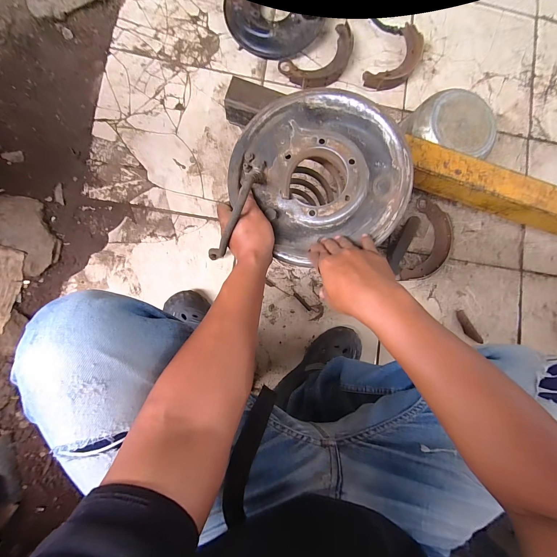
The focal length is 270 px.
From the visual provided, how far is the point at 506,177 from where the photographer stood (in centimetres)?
59.6

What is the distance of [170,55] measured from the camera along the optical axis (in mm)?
708

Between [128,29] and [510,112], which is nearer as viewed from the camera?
[128,29]

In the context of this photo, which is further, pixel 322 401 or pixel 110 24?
pixel 110 24

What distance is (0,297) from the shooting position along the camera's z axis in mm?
606

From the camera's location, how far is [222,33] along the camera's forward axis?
28.25 inches

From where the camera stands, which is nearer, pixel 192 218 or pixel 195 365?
pixel 195 365

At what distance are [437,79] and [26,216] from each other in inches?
44.31

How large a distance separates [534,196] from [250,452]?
757 millimetres

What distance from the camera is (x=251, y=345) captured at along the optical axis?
29.5cm

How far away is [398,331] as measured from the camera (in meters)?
0.255

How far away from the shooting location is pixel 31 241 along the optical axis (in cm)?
62.1

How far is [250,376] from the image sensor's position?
0.281 m

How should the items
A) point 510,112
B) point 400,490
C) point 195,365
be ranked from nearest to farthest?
point 195,365 < point 400,490 < point 510,112

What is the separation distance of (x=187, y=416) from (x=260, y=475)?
0.451 feet

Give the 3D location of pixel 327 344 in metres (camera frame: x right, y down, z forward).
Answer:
(0.116, 0.154, 0.632)

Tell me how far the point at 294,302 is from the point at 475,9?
3.308 feet

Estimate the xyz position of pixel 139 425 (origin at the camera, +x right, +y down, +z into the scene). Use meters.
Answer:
(-0.115, 0.122, 0.224)

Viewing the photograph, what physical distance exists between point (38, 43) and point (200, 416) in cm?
97.1

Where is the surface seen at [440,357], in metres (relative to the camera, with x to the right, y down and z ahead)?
(0.143, 0.070, 0.240)

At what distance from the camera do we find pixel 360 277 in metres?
0.286

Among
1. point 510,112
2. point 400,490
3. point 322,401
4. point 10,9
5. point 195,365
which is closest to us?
point 195,365

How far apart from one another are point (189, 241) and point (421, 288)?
625mm
